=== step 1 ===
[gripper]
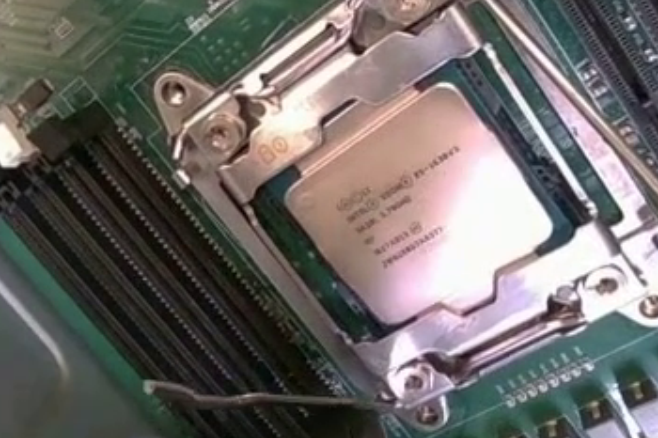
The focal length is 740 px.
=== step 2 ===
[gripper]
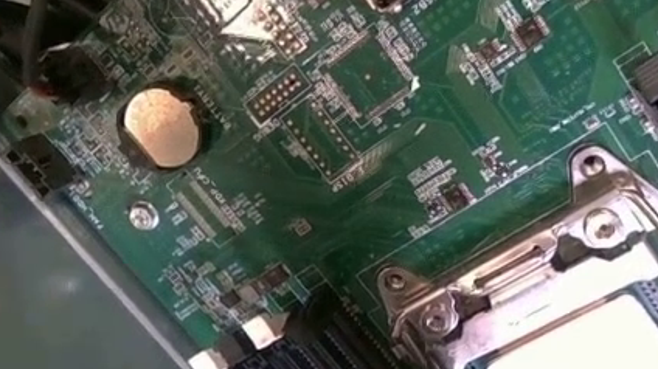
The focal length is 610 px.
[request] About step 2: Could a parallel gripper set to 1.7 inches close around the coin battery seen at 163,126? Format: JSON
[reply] {"answer": true}
